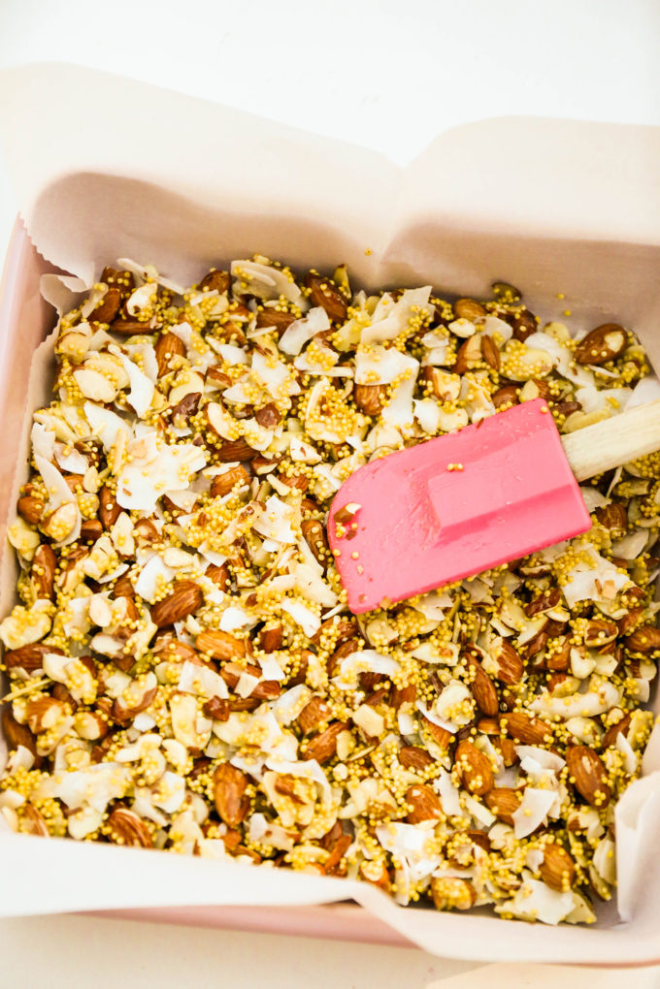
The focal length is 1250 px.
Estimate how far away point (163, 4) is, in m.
0.487
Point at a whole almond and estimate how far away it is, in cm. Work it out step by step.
Position in the image: (231, 794)
Edge pixels: (225, 762), (235, 827)
Span in the image = sqrt((235 - 225)^2 + (827 - 762)^2) = 66 px
Physical span ≈ 2.1 cm
Distance from the camera = focal length * physical span / span in the image = 1250 * 2.1 / 66 = 39.8 cm
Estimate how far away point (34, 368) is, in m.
0.439
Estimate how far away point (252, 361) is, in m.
0.460
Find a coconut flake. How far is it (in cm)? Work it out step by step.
Position in the image: (265, 282)
Edge pixels: (231, 269), (306, 300)
Span in the image = sqrt((306 - 231)^2 + (300 - 269)^2) = 81 px
Physical span ≈ 3.0 cm
Distance from the camera = focal length * physical span / span in the image = 1250 * 3.0 / 81 = 46.3 cm
